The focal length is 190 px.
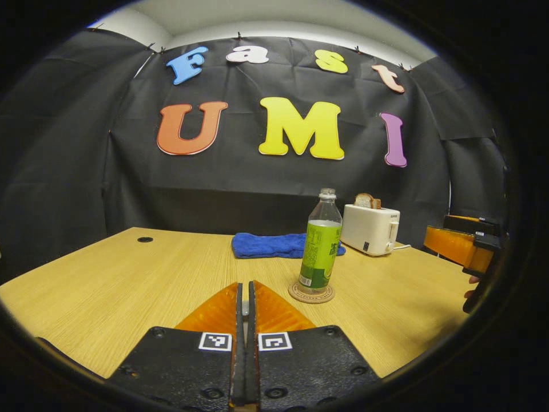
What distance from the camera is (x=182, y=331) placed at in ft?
0.20

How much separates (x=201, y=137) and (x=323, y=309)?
77.1cm

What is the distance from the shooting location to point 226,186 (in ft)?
2.17

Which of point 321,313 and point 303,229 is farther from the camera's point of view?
point 303,229

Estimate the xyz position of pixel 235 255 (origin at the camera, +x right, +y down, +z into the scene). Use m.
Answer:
(-0.102, 0.150, 0.462)

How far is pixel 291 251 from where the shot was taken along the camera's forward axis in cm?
49.9

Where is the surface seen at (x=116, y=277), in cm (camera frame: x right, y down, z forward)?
(-30.5, 16.3, 23.5)

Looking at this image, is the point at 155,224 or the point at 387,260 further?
the point at 155,224

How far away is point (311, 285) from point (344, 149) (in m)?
0.65

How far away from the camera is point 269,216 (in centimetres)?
68.4

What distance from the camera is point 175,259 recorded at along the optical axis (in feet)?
1.28

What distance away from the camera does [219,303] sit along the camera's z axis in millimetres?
105

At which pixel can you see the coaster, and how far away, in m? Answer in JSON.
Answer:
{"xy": [311, 293], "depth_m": 0.289}

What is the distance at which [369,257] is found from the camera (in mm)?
483

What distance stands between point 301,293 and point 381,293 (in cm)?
16.8

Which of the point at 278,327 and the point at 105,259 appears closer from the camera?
the point at 278,327

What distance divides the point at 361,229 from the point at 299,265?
0.25m

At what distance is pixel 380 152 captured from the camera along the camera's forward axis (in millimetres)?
724
